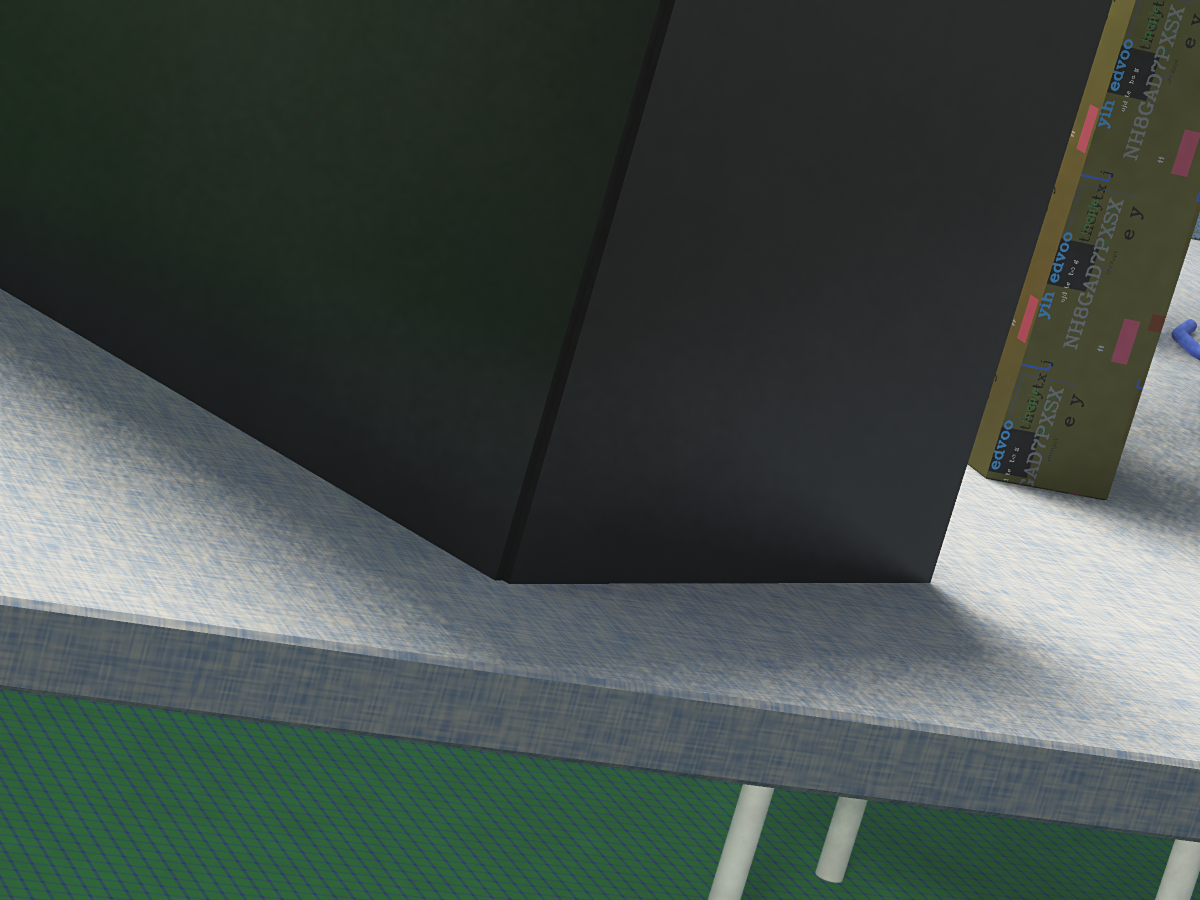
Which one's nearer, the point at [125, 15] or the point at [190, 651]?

point at [190, 651]

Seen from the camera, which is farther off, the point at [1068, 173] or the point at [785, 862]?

point at [785, 862]

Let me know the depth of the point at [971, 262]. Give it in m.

1.34

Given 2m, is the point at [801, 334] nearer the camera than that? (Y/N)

Y.

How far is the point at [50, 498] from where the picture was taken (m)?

1.19

